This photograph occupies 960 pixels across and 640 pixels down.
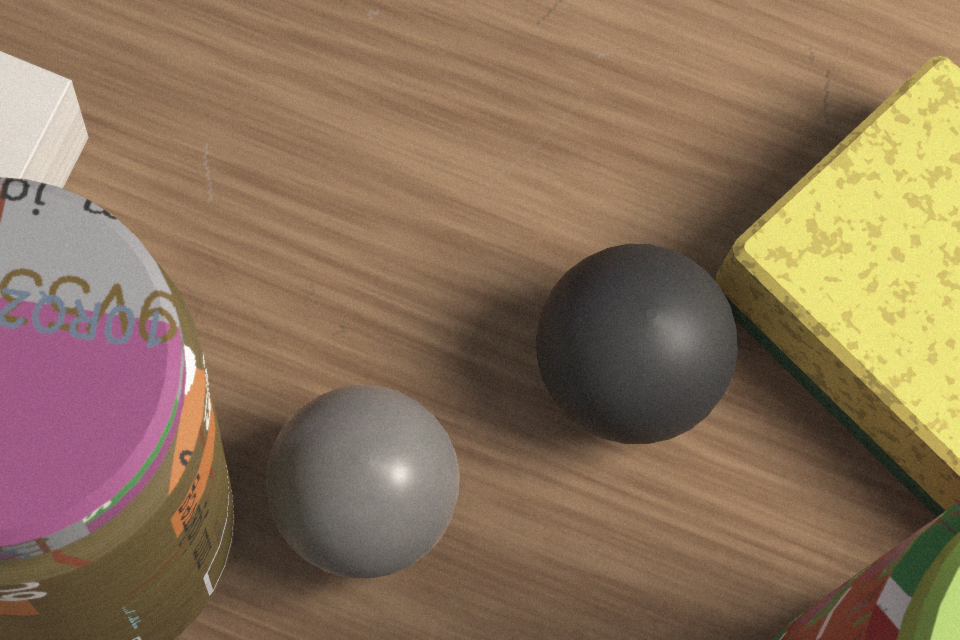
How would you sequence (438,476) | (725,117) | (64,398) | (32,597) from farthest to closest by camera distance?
(725,117), (438,476), (32,597), (64,398)

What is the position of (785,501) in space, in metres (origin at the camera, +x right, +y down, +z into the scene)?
(0.067, 0.040, 0.448)

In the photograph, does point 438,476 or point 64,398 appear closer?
point 64,398

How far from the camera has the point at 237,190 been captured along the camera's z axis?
460 millimetres

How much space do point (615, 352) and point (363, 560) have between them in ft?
0.217

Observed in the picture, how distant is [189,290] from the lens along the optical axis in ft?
1.484

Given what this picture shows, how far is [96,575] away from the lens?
33.1cm

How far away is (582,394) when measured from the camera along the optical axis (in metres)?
0.419

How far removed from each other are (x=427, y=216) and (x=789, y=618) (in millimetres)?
120

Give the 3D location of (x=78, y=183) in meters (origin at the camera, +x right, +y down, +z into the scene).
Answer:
(-0.090, -0.031, 0.458)

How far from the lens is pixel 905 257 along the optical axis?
434mm

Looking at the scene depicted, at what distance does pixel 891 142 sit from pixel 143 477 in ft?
0.660

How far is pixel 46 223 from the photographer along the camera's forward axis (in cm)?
31.5

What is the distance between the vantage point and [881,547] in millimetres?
446

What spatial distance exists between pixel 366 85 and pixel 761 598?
147 mm

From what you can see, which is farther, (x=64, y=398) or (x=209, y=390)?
(x=209, y=390)

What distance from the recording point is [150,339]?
0.311m
